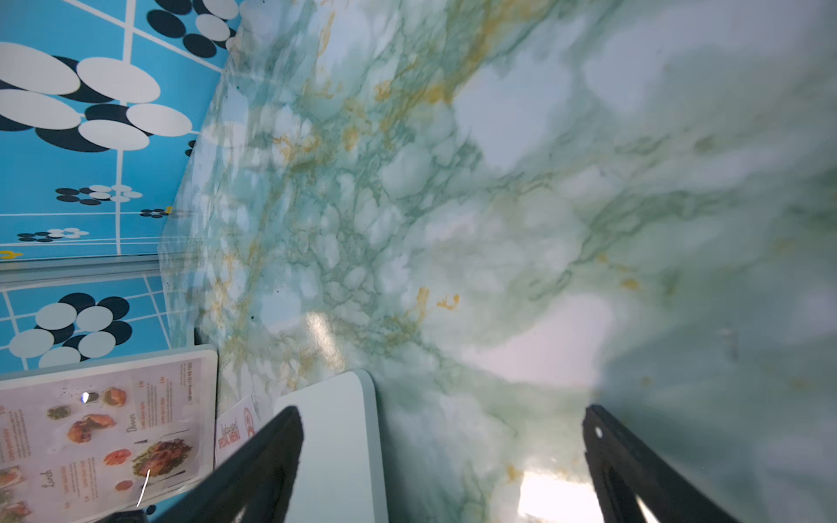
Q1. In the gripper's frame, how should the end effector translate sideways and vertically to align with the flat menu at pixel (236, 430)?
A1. 23.7 cm to the left / 23.9 cm down

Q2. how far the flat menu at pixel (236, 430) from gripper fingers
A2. ~37.2 cm

